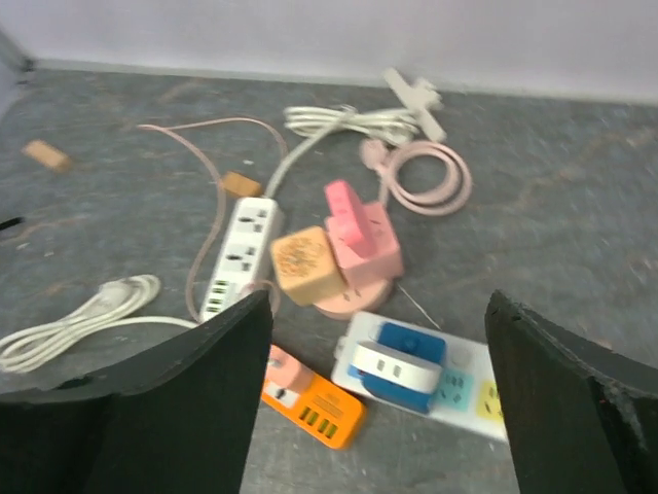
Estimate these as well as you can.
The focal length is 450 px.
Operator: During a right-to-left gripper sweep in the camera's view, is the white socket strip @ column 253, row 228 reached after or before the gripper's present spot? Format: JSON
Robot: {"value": "after"}
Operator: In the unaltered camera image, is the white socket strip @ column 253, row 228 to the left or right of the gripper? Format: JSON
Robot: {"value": "left"}
